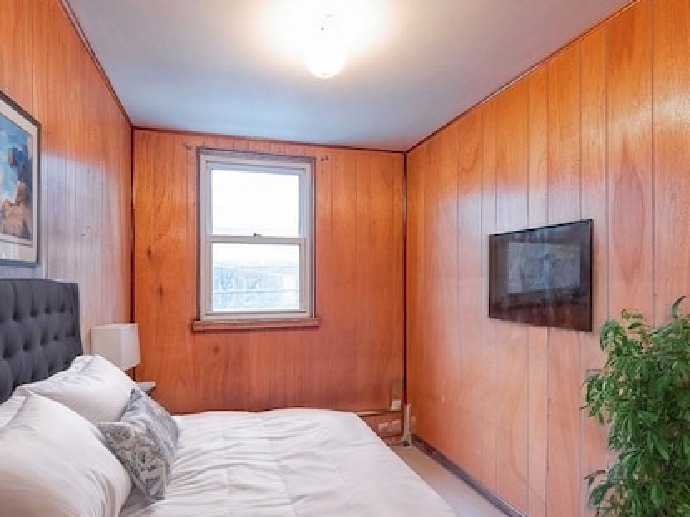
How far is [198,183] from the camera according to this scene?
3524 millimetres

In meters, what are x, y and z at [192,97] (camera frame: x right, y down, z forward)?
(-1.04, -1.08, 2.86)

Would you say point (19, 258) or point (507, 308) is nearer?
point (19, 258)

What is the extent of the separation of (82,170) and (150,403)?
4.27 ft

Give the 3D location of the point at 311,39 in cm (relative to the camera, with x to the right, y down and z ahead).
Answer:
(-18, -107, 216)

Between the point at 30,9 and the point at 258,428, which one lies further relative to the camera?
the point at 258,428

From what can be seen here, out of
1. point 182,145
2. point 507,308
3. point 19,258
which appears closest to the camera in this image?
point 19,258

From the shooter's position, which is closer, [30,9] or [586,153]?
[30,9]

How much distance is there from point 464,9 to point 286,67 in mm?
987

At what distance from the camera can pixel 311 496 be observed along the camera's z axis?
1.46 meters

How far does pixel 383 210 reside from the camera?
4.11 meters

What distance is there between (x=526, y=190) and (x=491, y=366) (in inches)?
44.7

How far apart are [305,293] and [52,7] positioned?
264cm

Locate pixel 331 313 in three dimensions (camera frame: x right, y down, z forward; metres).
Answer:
(-0.14, 0.50, 3.89)

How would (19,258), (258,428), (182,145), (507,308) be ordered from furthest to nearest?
(182,145) → (507,308) → (258,428) → (19,258)

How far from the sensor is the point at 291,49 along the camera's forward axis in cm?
233

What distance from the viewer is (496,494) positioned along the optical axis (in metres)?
2.75

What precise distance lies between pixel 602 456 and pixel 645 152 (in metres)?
1.35

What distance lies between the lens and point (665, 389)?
154 centimetres

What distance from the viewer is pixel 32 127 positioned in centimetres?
159

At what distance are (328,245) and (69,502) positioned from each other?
3.06 meters

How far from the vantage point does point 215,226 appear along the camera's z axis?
142 inches

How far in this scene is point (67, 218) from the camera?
78.2 inches
